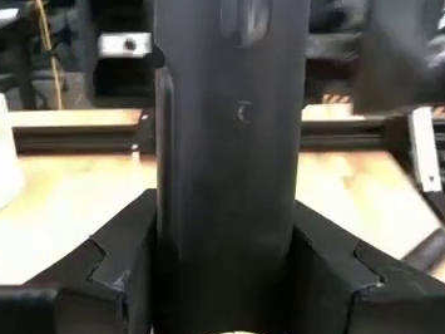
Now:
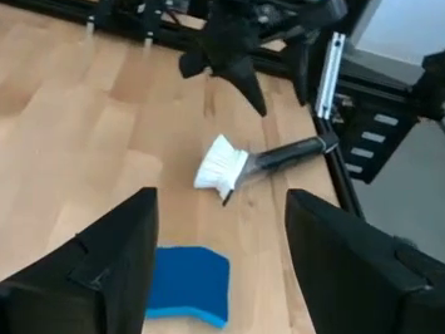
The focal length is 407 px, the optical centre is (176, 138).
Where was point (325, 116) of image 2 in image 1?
[434, 187]
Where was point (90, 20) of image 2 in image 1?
[134, 149]
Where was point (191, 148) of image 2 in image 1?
hidden
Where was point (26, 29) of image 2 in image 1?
[71, 179]
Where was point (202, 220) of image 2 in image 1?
out of view
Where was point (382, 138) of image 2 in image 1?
out of view
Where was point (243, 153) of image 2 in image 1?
hidden
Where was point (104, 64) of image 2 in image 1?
hidden
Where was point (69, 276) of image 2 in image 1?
on the gripper
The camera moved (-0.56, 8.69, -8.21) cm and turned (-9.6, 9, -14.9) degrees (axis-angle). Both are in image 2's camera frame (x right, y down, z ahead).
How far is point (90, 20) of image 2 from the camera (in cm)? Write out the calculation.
Match in image 1: (134, 149)
Lens distortion: small
With the camera's turn undone = (134, 149) rotated by (9.6, -9, 14.9) degrees = (75, 60)
Disparity in y = 60 - 20 = 40 px
Pixels from centre = 60 - 138 = -78 px
Depth = (focal length * move down - pixels from centre * move ahead) / disparity = (407 * 8.69 - (-78) * (-8.21)) / 40 = (3536.83 - 640.38) / 40 = 2896.45 / 40 = 72.4 cm
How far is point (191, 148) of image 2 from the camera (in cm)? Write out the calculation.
Match in image 1: hidden, so can't triangulate
Depth by eye ~ 54.4 cm
